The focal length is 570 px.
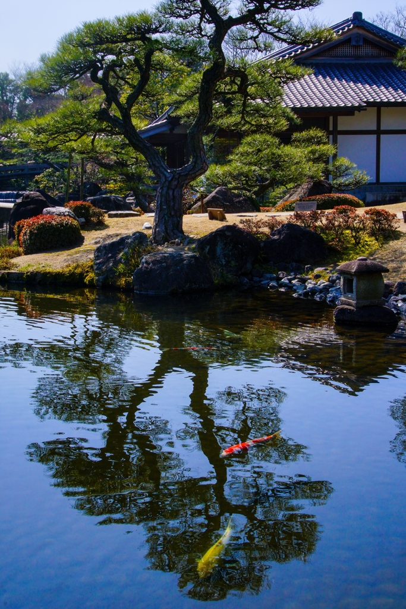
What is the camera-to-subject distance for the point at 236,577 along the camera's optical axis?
3.24m

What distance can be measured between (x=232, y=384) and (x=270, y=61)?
1126 cm

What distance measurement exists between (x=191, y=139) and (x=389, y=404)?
1078 cm

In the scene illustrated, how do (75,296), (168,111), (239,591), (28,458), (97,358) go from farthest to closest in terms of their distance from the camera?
(168,111) → (75,296) → (97,358) → (28,458) → (239,591)

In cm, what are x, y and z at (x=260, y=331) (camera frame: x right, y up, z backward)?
(92, -43, -903)

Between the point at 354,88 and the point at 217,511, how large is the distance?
23.1m

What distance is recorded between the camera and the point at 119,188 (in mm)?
23531

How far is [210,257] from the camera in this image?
13.6m

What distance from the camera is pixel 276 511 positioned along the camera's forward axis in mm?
3859

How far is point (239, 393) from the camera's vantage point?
612 cm

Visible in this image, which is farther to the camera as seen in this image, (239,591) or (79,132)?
(79,132)

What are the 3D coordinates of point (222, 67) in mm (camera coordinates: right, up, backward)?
(465, 5788, -13875)

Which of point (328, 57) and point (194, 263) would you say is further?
point (328, 57)

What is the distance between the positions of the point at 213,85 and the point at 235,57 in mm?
1232

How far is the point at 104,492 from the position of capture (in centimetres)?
408

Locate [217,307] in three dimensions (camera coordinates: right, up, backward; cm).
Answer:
(28, -5, -1102)

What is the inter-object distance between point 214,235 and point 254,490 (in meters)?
10.0

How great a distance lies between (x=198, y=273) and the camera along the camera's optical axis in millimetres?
12828

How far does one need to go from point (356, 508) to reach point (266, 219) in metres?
13.3

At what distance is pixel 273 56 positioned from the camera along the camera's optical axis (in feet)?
83.9

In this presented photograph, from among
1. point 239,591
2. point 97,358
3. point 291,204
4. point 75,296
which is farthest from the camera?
point 291,204

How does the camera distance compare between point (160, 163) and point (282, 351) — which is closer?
point (282, 351)

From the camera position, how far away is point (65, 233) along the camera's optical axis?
17.0 meters
